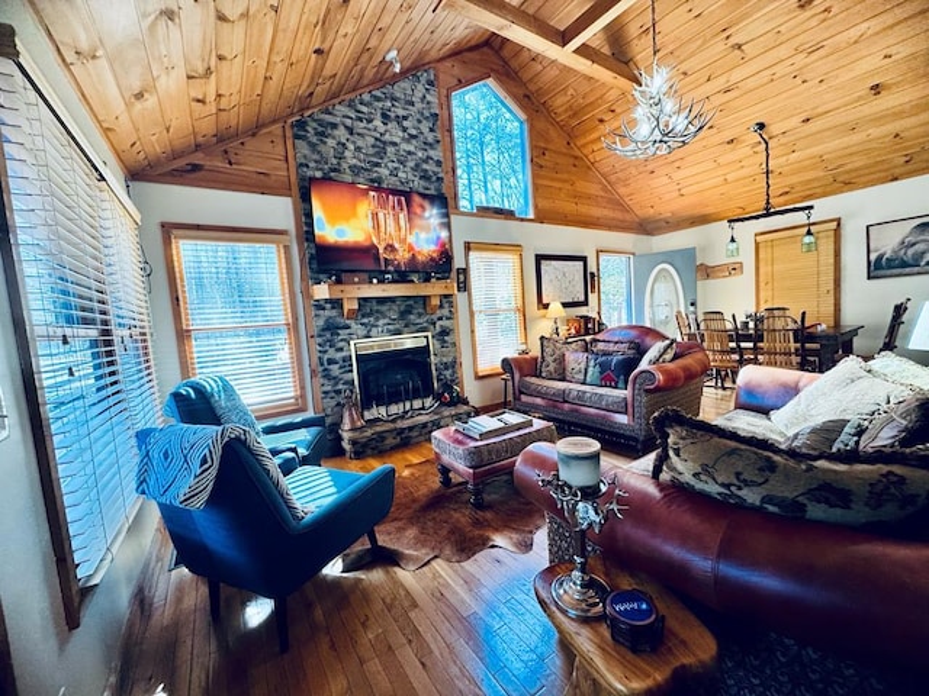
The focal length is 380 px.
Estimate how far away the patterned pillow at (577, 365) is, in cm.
421.9
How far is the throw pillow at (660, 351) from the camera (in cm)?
353.5
